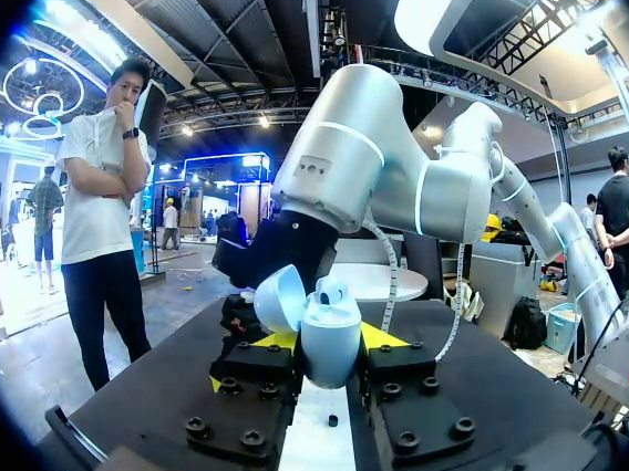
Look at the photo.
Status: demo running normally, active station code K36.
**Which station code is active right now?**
Station code K36

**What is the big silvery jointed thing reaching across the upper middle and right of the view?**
It is a robot arm.

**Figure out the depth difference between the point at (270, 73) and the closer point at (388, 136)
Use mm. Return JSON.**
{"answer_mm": 4169}

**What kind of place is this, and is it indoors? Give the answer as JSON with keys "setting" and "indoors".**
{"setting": "exhibition hall", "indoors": true}

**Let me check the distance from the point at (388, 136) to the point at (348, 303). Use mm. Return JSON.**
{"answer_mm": 185}

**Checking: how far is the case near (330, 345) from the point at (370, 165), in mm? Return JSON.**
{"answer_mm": 163}

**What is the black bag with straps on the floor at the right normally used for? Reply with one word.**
Carrying

